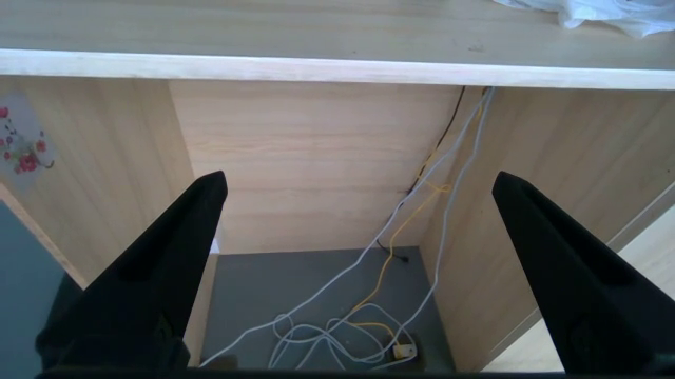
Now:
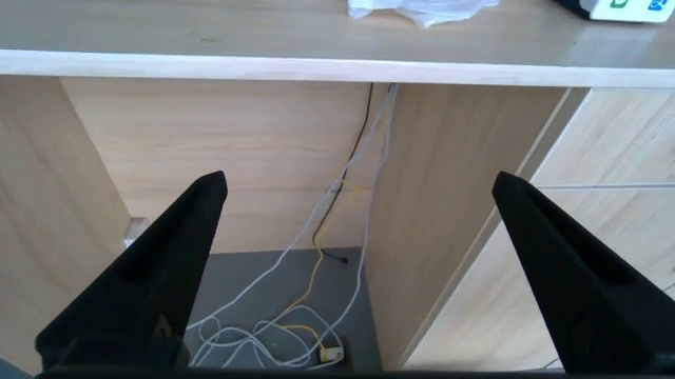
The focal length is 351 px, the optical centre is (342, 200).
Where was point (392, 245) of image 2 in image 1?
[477, 244]
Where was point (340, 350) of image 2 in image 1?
[412, 347]
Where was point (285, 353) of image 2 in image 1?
[359, 350]
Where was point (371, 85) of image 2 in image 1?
[463, 88]
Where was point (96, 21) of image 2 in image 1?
[378, 31]
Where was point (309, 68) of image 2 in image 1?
[597, 79]
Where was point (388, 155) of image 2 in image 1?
[471, 156]
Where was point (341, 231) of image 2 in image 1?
[402, 230]
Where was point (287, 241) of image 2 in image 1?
[349, 240]
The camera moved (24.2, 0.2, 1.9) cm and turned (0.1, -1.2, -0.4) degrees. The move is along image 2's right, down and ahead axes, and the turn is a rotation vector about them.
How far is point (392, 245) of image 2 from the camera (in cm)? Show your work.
Match in image 1: (477, 244)
Lens distortion: small
Without the rotation = (477, 244) rotated by (-0.1, 1.2, 0.4) degrees = (485, 246)
Parallax in x = 485 − 392 = 93 px
Pixels from centre = 485 − 342 = 143 px
Depth = (focal length × move right − pixels from centre × move ahead) / parallax = (351 × 24.2 − 143 × 1.9) / 93 = (8494.2 − 271.7) / 93 = 8222.5 / 93 = 88.4 cm
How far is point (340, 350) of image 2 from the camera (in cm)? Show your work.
Match in image 1: (412, 347)
Lens distortion: small
Without the rotation = (412, 347) rotated by (-0.1, 1.2, 0.4) degrees = (419, 349)
Parallax in x = 419 − 340 = 79 px
Pixels from centre = 419 − 342 = 77 px
Depth = (focal length × move right − pixels from centre × move ahead) / parallax = (351 × 24.2 − 77 × 1.9) / 79 = (8494.2 − 146.3) / 79 = 8347.9 / 79 = 105.7 cm
